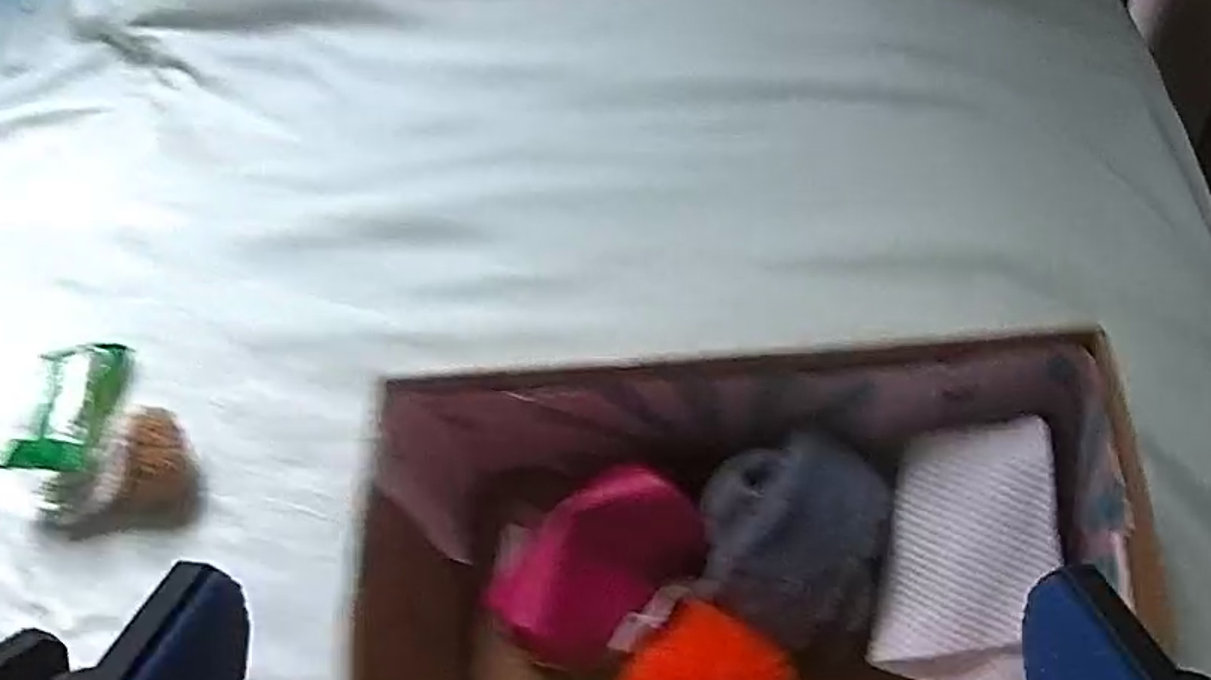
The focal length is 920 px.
- If the camera image is displayed rotated a half-turn, which side, left or right, would the orange pompom be on relative to the green packet near 66,408?
- Left.
- If a push sent the green packet near 66,408 sliding away from the orange pompom, which direction would it head from the camera's viewpoint, left or right?
- Left.
